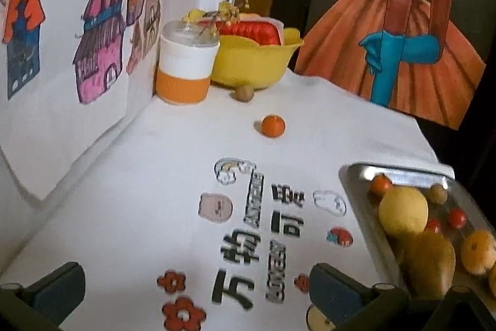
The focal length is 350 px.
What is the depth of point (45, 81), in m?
0.234
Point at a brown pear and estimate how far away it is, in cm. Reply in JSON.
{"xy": [427, 264], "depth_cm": 25.1}
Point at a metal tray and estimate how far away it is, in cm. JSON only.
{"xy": [402, 175], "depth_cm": 41.5}
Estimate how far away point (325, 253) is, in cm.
30.3
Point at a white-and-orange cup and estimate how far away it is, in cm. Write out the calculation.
Pixel: (186, 66)
Edges: (158, 59), (213, 65)
Size in pixels = √((213 − 158)² + (65 − 59)²) = 55 px
Real size ≈ 7.6 cm
Depth = focal length × real size / size in pixels = 350 × 7.6 / 55 = 48.4 cm
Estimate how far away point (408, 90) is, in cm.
87.4
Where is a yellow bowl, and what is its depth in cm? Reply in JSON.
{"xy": [255, 66], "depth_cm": 52.1}
